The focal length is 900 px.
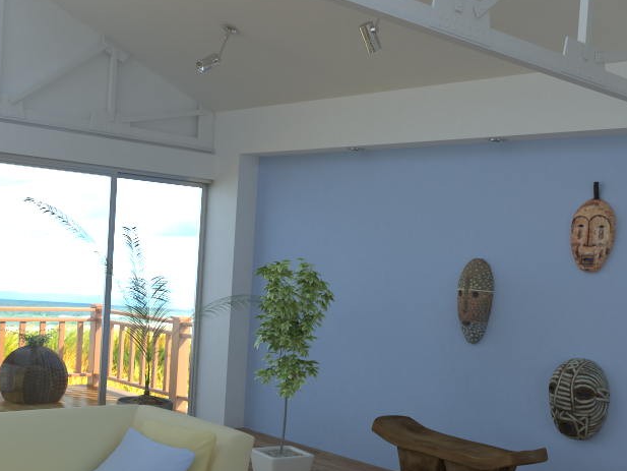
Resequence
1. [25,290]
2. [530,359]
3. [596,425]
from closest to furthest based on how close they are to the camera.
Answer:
[596,425]
[530,359]
[25,290]

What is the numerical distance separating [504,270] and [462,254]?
337mm

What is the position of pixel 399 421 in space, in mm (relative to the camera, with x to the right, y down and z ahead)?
(515, 1108, 5306)

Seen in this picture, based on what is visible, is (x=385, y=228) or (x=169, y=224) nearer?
(x=385, y=228)

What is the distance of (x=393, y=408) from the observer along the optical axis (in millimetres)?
6096

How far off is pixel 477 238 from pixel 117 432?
264 centimetres

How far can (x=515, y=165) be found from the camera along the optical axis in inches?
217

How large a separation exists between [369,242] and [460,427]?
1.47 metres

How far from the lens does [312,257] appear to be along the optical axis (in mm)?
6795

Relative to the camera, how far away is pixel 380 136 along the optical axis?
6081 mm

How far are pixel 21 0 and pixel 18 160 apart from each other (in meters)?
1.10

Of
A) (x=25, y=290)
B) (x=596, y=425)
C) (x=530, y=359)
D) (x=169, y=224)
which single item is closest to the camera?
(x=596, y=425)

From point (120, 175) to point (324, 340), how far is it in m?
2.00

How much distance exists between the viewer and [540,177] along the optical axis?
17.6 feet

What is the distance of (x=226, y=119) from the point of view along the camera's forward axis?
7.35 meters

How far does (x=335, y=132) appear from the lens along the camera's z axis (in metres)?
6.40

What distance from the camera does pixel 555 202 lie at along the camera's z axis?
17.3 feet

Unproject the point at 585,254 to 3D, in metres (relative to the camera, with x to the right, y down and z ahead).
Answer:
(1.54, 0.11, 5.07)

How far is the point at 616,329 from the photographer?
4940 millimetres

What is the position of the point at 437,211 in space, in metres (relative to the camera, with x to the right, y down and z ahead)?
(0.82, -0.16, 5.93)

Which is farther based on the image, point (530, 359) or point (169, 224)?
point (169, 224)

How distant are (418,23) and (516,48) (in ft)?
2.04

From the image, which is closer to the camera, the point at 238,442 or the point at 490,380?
the point at 238,442
